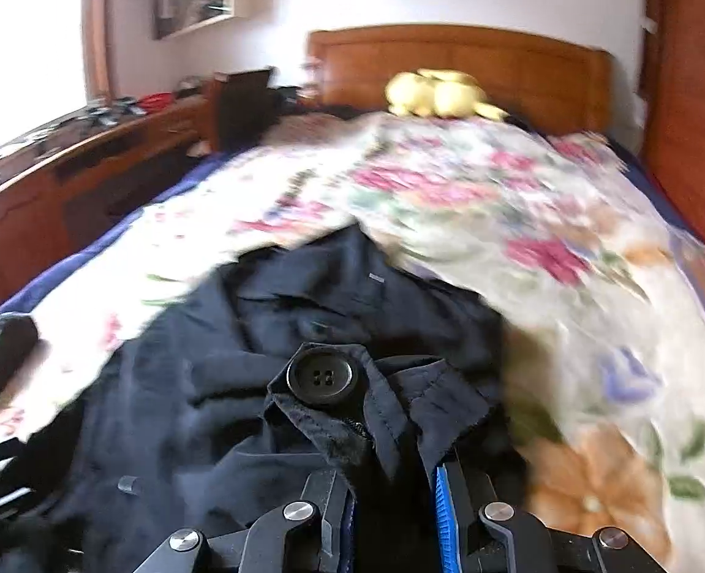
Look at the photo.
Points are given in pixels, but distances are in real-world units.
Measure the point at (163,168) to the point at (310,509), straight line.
1.75 metres
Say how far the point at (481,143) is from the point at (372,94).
0.64 metres
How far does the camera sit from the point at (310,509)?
0.07 metres
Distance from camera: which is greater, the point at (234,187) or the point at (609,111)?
The point at (609,111)
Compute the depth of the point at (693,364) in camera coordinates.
0.33 metres
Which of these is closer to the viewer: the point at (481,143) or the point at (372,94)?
The point at (481,143)
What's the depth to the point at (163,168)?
1.51 metres
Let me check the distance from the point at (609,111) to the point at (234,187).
1.53 metres
